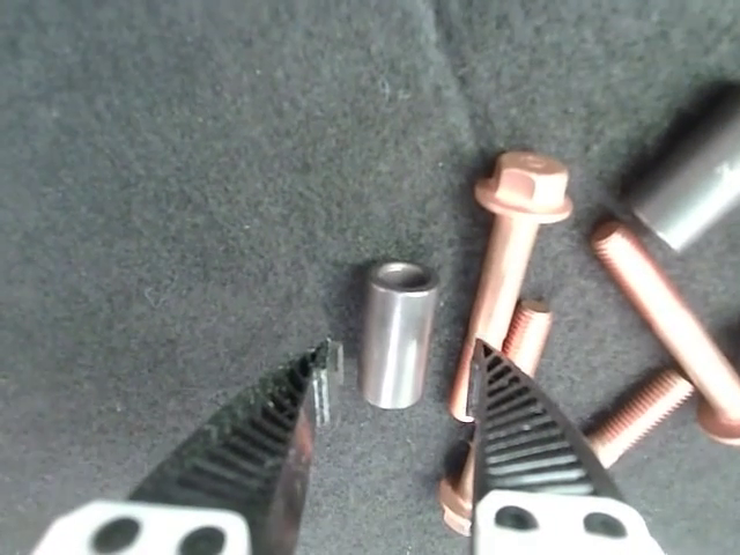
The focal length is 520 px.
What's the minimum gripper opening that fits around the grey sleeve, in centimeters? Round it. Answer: 2cm.
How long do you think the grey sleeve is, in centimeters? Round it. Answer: 4cm.
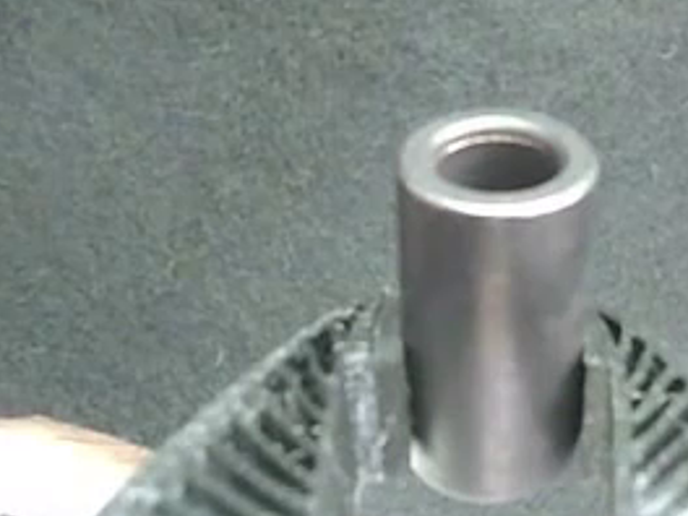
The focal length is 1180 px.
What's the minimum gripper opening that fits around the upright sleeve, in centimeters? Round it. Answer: 2cm.
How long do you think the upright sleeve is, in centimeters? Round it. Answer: 4cm.
